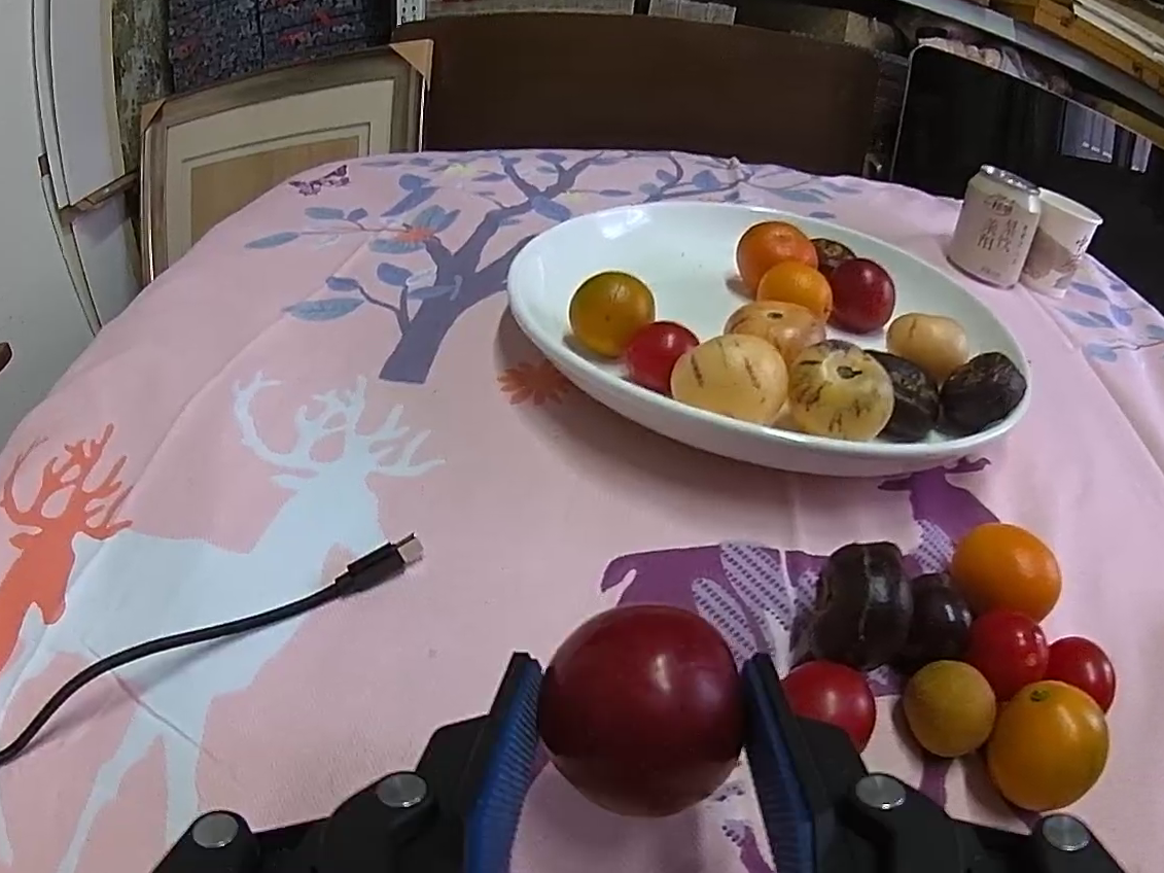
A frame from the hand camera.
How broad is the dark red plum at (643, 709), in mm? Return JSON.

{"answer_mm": 36}

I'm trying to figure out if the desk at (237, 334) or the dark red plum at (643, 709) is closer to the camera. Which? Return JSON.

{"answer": "dark red plum"}

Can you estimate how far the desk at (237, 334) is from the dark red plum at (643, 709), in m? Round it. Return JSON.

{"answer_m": 0.30}

